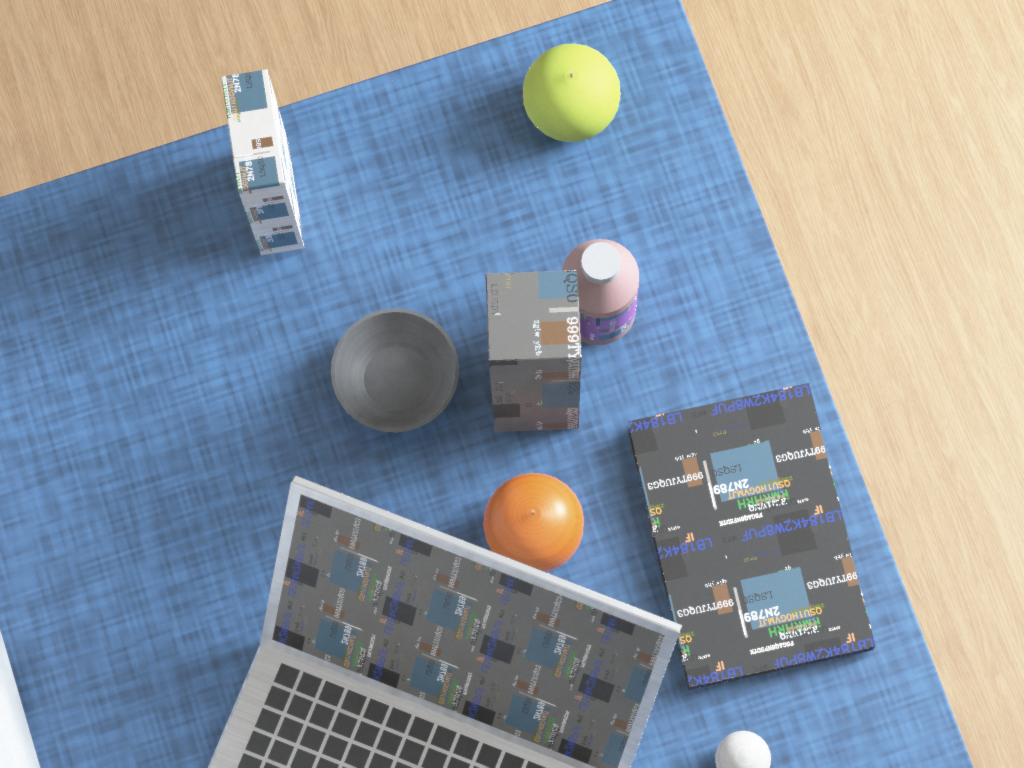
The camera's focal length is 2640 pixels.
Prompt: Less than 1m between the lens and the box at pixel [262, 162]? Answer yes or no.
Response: no

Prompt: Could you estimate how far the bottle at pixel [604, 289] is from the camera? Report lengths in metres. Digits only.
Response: 2.05

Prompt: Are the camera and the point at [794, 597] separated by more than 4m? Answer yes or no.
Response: no

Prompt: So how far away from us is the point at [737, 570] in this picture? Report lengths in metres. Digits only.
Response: 2.08

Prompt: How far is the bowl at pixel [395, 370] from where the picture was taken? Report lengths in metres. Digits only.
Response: 2.15

